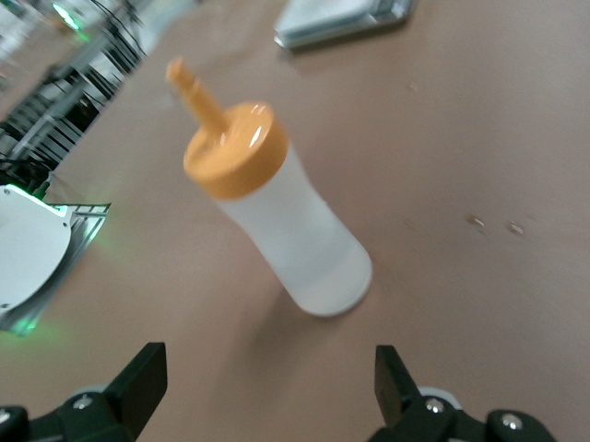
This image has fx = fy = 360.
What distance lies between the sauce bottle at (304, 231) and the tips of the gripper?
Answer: 6.1cm
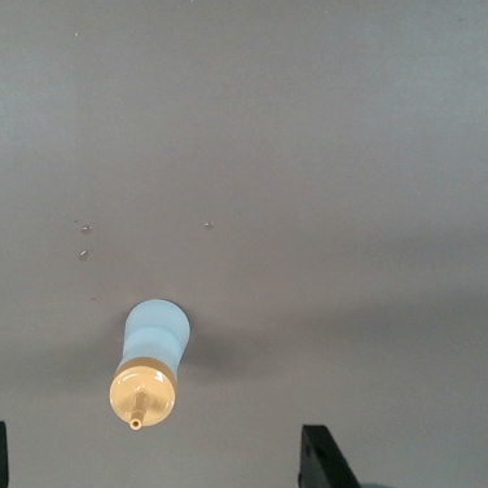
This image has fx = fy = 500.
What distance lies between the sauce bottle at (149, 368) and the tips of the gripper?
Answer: 23.8cm
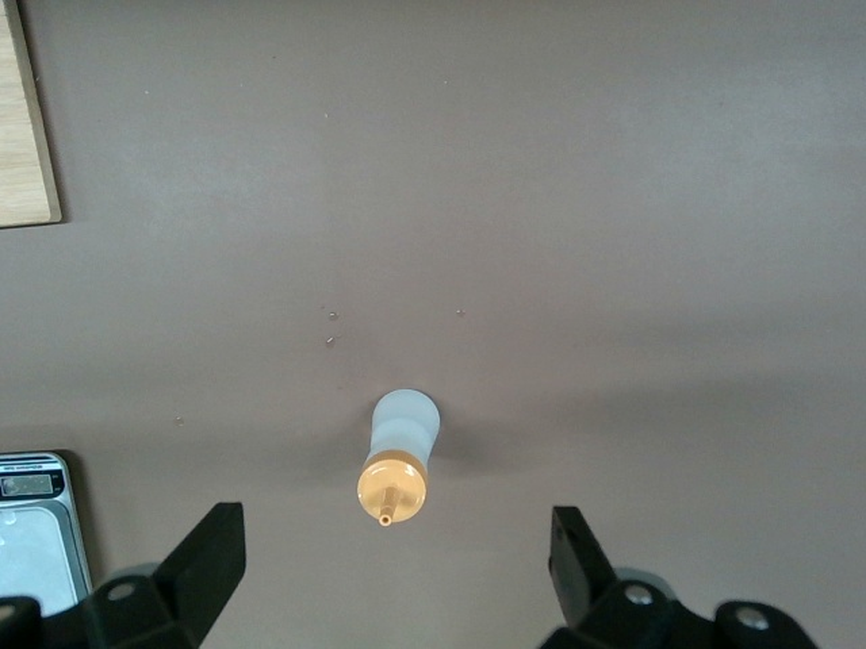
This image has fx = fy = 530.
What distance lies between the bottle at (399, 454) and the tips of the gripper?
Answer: 25.1cm
